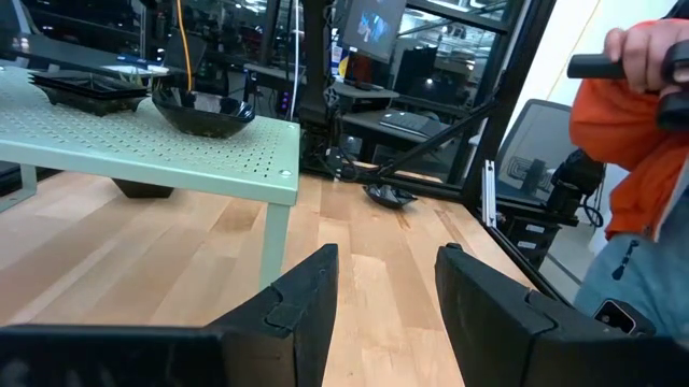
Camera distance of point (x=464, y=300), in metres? Maybe 0.082 metres.
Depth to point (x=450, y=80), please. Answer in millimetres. Roughly 2357 millimetres from the viewpoint.
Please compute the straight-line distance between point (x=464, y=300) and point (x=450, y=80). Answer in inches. Just about 98.8 inches.
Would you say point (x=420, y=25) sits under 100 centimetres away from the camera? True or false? false
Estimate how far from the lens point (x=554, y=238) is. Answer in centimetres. It's about 87.9 centimetres away.
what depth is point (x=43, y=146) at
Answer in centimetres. 20.9 centimetres from the camera.
